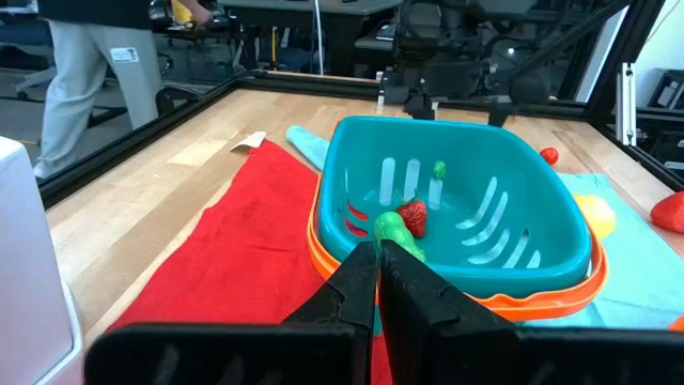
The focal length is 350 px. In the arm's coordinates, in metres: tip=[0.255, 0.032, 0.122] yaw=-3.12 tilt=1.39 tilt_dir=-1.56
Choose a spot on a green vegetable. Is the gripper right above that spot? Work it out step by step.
Green vegetable: at (390, 228)
Going straight down, the gripper lands: below the picture
Gap right in the picture ~ 0.033 m
Gap up in the picture ~ 0.153 m
Picture right, in the arm's axes = (cos(yaw), sin(yaw)) = (cos(-3.12), sin(-3.12)) = (-1.000, -0.022)
Picture up, in the arm's axes = (-sin(yaw), cos(yaw)) = (0.022, -1.000)
Move = gap right * picture right + gap up * picture up = 0.033 * (-1.000, -0.022) + 0.153 * (0.022, -1.000) = (-0.030, -0.154) m
Goal = tip + move = (0.255, 0.032) + (-0.030, -0.154) = (0.225, -0.122) m
Distance to move = sqrt((-0.030)**2 + (-0.154)**2) = 0.157 m
Lined up (within 0.02 m)? 0.157 >= 0.02, so no
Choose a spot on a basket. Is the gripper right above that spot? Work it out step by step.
Basket: at (504, 244)
Going straight down, the gripper lands: below the picture
Gap right in the picture ~ 0.129 m
Gap up in the picture ~ 0.143 m
Picture right, in the arm's axes = (cos(yaw), sin(yaw)) = (cos(-3.12), sin(-3.12)) = (-1.000, -0.022)
Picture up, in the arm's axes = (-sin(yaw), cos(yaw)) = (0.022, -1.000)
Move = gap right * picture right + gap up * picture up = 0.129 * (-1.000, -0.022) + 0.143 * (0.022, -1.000) = (-0.126, -0.146) m
Goal = tip + move = (0.255, 0.032) + (-0.126, -0.146) = (0.129, -0.114) m
Distance to move = sqrt((-0.126)**2 + (-0.146)**2) = 0.193 m
Lined up (within 0.02 m)? 0.193 >= 0.02, so no
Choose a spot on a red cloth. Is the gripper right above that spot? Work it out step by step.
Red cloth: at (238, 277)
Going straight down, the gripper lands: below the picture
Gap right in the picture ~ -0.087 m
Gap up in the picture ~ 0.118 m
Picture right, in the arm's axes = (cos(yaw), sin(yaw)) = (cos(-3.12), sin(-3.12)) = (-1.000, -0.022)
Picture up, in the arm's axes = (-sin(yaw), cos(yaw)) = (0.022, -1.000)
Move = gap right * picture right + gap up * picture up = -0.087 * (-1.000, -0.022) + 0.118 * (0.022, -1.000) = (0.090, -0.116) m
Goal = tip + move = (0.255, 0.032) + (0.090, -0.116) = (0.345, -0.084) m
Distance to move = sqrt(0.090**2 + (-0.116)**2) = 0.147 m
Lined up (within 0.02 m)? 0.147 >= 0.02, so no
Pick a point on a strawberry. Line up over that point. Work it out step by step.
Strawberry: at (412, 210)
Going straight down, the gripper lands: below the picture
Gap right in the picture ~ 0.059 m
Gap up in the picture ~ 0.192 m
Picture right, in the arm's axes = (cos(yaw), sin(yaw)) = (cos(-3.12), sin(-3.12)) = (-1.000, -0.022)
Picture up, in the arm's axes = (-sin(yaw), cos(yaw)) = (0.022, -1.000)
Move = gap right * picture right + gap up * picture up = 0.059 * (-1.000, -0.022) + 0.192 * (0.022, -1.000) = (-0.055, -0.193) m
Goal = tip + move = (0.255, 0.032) + (-0.055, -0.193) = (0.200, -0.161) m
Distance to move = sqrt((-0.055)**2 + (-0.193)**2) = 0.201 m
Lined up before the move (within 0.02 m)? 0.201 >= 0.02, so no
